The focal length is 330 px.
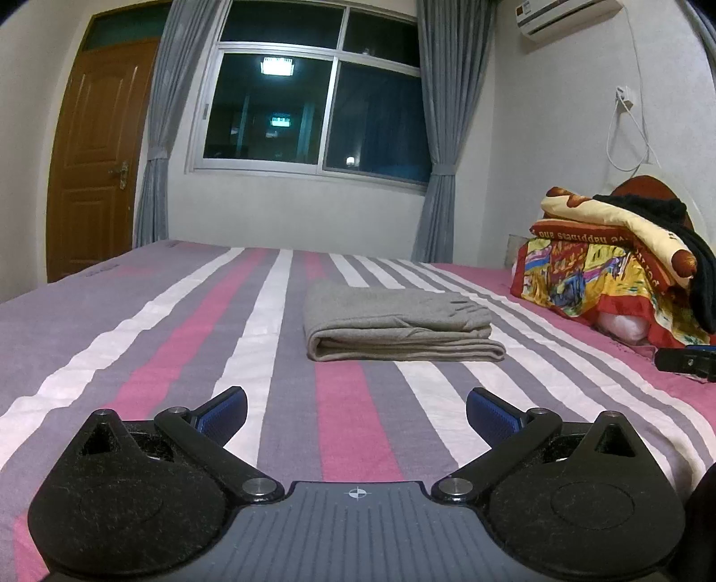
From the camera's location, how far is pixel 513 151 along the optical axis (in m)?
1.940

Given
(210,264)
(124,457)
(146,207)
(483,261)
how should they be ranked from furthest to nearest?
(483,261)
(146,207)
(210,264)
(124,457)

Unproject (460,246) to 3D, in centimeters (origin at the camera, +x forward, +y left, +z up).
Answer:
(228.3, -68.8, 47.9)

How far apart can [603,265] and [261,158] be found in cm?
196.5

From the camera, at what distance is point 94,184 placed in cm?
160.5

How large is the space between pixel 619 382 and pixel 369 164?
80.43 inches

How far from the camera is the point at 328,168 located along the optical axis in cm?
204.0

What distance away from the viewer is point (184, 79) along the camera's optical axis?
1494mm

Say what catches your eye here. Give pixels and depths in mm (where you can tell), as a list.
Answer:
- dark garment (658, 211)
- striped bed sheet (179, 314): 460 mm
- brown door (94, 157): 1550 mm

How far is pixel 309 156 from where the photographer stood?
1999mm

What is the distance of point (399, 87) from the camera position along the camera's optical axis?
1.980m

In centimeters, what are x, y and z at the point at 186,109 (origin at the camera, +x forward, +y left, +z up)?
(165.5, 114.1, 131.8)

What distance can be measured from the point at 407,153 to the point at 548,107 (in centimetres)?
103.3

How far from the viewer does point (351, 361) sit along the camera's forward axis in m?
0.395

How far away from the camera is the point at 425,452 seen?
250 mm

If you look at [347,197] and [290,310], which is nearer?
[290,310]

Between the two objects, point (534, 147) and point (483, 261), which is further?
point (483, 261)

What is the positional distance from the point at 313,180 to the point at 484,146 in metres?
1.277
